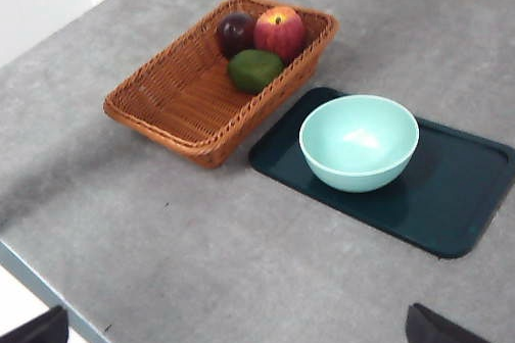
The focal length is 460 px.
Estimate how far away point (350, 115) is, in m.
0.53
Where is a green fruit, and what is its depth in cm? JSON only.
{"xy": [252, 67], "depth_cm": 58.2}
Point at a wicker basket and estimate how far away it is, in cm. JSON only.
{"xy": [180, 100], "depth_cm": 64.6}
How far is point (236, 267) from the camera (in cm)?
47.2
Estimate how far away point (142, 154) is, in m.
0.60
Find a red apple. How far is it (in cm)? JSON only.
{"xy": [280, 32], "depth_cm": 59.4}
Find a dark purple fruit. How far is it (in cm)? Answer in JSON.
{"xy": [234, 32], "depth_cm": 62.7}
